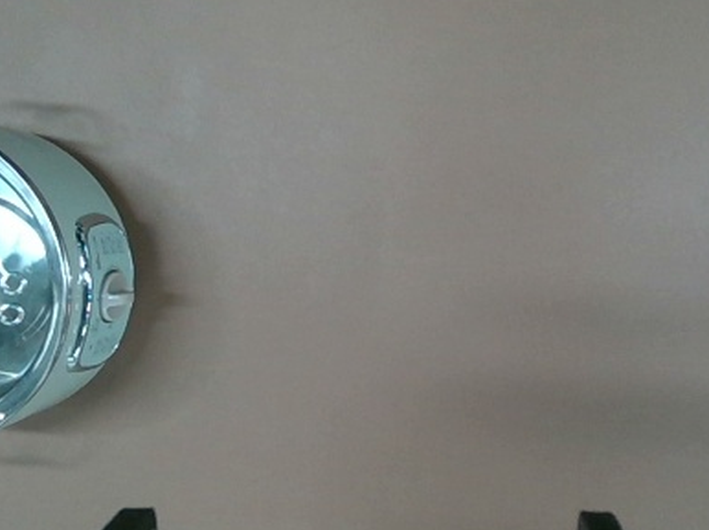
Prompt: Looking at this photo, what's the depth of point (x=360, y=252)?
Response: Point (x=360, y=252) has a depth from the camera of 63.5 cm.

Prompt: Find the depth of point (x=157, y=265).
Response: In this image, the depth of point (x=157, y=265) is roughly 64.8 cm.

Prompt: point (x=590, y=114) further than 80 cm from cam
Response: no

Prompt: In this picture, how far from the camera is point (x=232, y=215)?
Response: The z-distance from the camera to point (x=232, y=215) is 64.1 cm.

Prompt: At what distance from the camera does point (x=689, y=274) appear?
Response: The camera sees point (x=689, y=274) at a depth of 61.8 cm.

